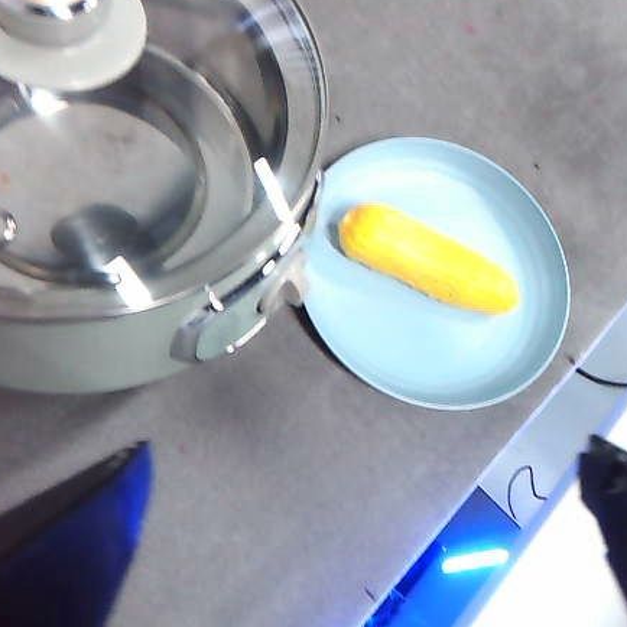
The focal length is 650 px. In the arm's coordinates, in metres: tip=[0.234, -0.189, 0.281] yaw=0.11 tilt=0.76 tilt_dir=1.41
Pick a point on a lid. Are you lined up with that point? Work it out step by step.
Lid: pixel (113, 169)
Going straight down, the gripper lands at: (252, 538)
Offset right in the picture ≈ -0.095 m
Offset up in the picture ≈ 0.201 m
Picture right, in the arm's axes = (cos(yaw), sin(yaw)) = (cos(0.11), sin(0.11)) = (0.994, 0.110)
Picture up, in the arm's axes = (-sin(yaw), cos(yaw)) = (-0.110, 0.994)
Move = offset right × picture right + offset up × picture up = -0.095 × (0.994, 0.110) + 0.201 × (-0.110, 0.994) = (-0.117, 0.189) m
Target = tip + move = (0.234, -0.189) + (-0.117, 0.189) = (0.117, 0.000) m
Length of the move = √((-0.117)² + 0.189²) = 0.222 m
Lined up (within 0.02 m)? 0.222 ≥ 0.02, so no
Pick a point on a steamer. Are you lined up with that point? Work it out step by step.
Steamer: pixel (55, 348)
Going straight down, the gripper lands at: (252, 538)
Offset right in the picture ≈ -0.097 m
Offset up in the picture ≈ 0.071 m
Picture right, in the arm's axes = (cos(yaw), sin(yaw)) = (cos(0.11), sin(0.11)) = (0.994, 0.110)
Picture up, in the arm's axes = (-sin(yaw), cos(yaw)) = (-0.110, 0.994)
Move = offset right × picture right + offset up × picture up = -0.097 × (0.994, 0.110) + 0.071 × (-0.110, 0.994) = (-0.104, 0.060) m
Target = tip + move = (0.234, -0.189) + (-0.104, 0.060) = (0.130, -0.129) m
Length of the move = √((-0.104)² + 0.060²) = 0.120 m
Lined up (within 0.02 m)? 0.120 ≥ 0.02, so no
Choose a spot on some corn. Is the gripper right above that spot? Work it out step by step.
Corn: pixel (428, 259)
Going straight down, the gripper lands at: (252, 538)
Offset right in the picture ≈ 0.100 m
Offset up in the picture ≈ 0.172 m
Picture right, in the arm's axes = (cos(yaw), sin(yaw)) = (cos(0.11), sin(0.11)) = (0.994, 0.110)
Picture up, in the arm's axes = (-sin(yaw), cos(yaw)) = (-0.110, 0.994)
Move = offset right × picture right + offset up × picture up = 0.100 × (0.994, 0.110) + 0.172 × (-0.110, 0.994) = (0.080, 0.182) m
Target = tip + move = (0.234, -0.189) + (0.080, 0.182) = (0.314, -0.007) m
Length of the move = √(0.080² + 0.182²) = 0.199 m
Lined up (within 0.02 m)? 0.199 ≥ 0.02, so no
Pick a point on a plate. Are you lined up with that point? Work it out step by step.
Plate: pixel (386, 348)
Going straight down, the gripper lands at: (252, 538)
Offset right in the picture ≈ 0.080 m
Offset up in the picture ≈ 0.119 m
Picture right, in the arm's axes = (cos(yaw), sin(yaw)) = (cos(0.11), sin(0.11)) = (0.994, 0.110)
Picture up, in the arm's axes = (-sin(yaw), cos(yaw)) = (-0.110, 0.994)
Move = offset right × picture right + offset up × picture up = 0.080 × (0.994, 0.110) + 0.119 × (-0.110, 0.994) = (0.066, 0.127) m
Target = tip + move = (0.234, -0.189) + (0.066, 0.127) = (0.300, -0.062) m
Length of the move = √(0.066² + 0.127²) = 0.143 m
Lined up (within 0.02 m)? 0.143 ≥ 0.02, so no
